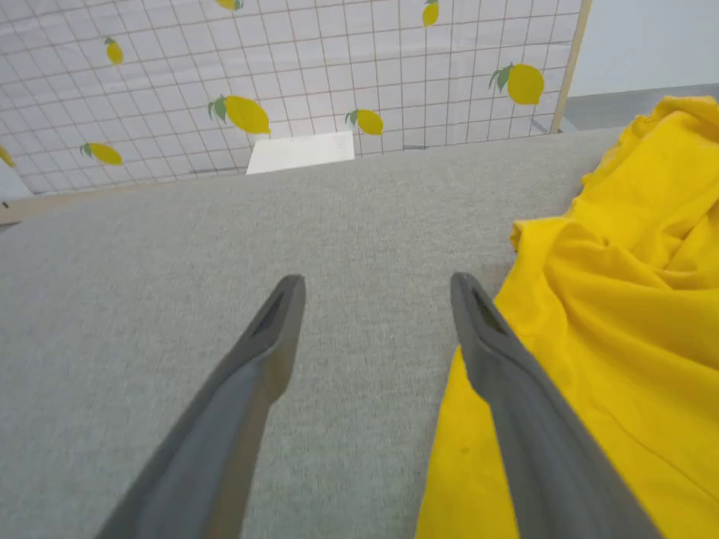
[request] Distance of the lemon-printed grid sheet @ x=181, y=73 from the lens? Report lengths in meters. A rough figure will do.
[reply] 0.70 m
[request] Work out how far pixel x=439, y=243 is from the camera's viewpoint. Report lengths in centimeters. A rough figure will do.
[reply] 24 cm
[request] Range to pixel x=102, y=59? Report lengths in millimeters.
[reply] 665 mm
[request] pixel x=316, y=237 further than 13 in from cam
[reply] No
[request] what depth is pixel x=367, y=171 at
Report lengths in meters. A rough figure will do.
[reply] 0.32 m
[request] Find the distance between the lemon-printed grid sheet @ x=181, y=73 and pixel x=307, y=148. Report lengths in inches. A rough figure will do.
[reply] 11 in
